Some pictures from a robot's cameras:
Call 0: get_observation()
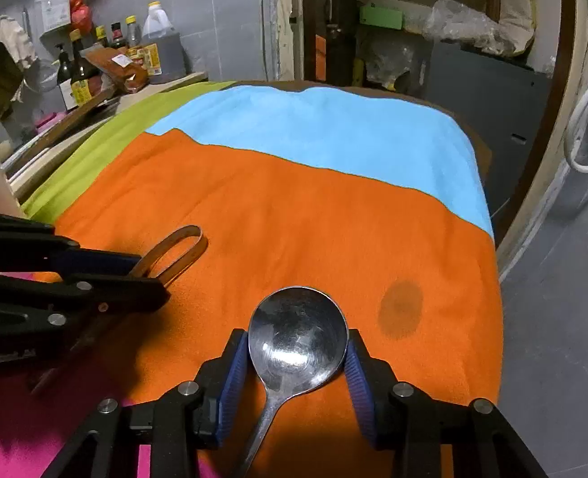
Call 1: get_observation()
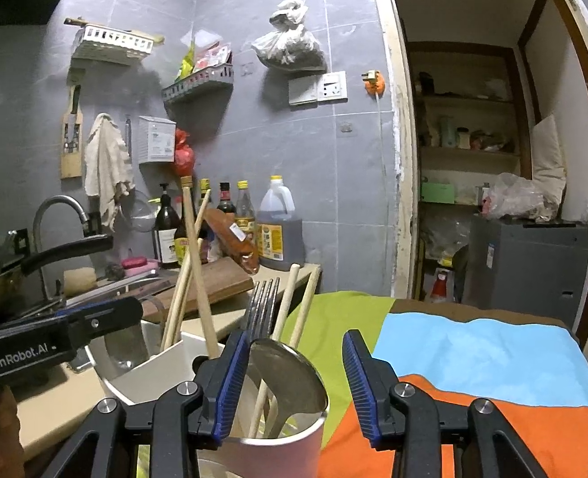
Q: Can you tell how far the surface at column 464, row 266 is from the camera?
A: ~136.4 cm
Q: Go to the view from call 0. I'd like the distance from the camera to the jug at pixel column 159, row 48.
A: ~51.9 cm
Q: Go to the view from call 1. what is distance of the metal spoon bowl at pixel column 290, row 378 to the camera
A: ~11.2 cm
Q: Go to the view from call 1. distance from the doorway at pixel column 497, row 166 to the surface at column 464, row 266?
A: ~81.7 cm
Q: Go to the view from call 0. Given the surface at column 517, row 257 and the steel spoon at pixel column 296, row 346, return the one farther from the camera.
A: The surface at column 517, row 257
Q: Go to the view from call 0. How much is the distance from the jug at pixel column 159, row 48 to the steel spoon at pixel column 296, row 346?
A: ~75.8 cm
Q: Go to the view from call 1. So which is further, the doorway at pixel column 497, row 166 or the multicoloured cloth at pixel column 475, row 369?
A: The doorway
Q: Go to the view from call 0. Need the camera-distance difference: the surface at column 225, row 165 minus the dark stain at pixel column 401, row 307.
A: ~9.3 cm
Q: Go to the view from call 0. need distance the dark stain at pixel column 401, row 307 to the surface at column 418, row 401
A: ~6.2 cm
